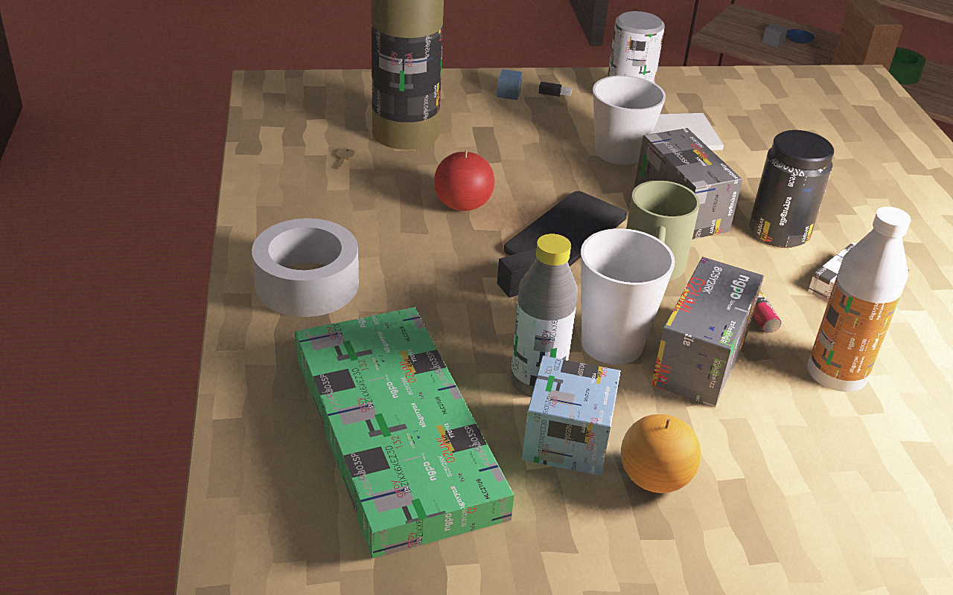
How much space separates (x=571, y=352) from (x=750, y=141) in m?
0.52

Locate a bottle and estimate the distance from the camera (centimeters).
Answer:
(861, 305), 99.2 centimeters

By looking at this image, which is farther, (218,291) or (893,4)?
(893,4)

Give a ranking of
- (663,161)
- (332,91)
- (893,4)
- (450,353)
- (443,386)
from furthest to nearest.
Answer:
(893,4) > (332,91) > (663,161) > (450,353) > (443,386)

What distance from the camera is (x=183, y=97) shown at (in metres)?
2.95

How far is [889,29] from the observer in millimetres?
2357

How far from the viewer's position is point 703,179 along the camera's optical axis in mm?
1212

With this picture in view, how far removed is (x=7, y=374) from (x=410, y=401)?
1393 millimetres

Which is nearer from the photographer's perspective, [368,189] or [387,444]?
[387,444]

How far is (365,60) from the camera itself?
3.19 metres

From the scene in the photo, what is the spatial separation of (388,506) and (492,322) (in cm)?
29.6

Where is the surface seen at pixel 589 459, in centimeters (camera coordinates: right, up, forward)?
(10.0, -14.3, 94.3)

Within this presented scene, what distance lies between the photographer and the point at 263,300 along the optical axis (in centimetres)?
111.2

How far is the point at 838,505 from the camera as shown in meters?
0.94

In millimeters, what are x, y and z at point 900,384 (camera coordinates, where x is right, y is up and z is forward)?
(426, -88, 1070)

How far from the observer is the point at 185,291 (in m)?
2.29

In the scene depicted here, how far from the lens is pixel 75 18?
330.5cm

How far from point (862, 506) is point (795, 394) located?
0.14 metres

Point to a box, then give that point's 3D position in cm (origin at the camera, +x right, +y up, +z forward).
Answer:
(400, 432), at (-6.6, -11.9, 93.5)
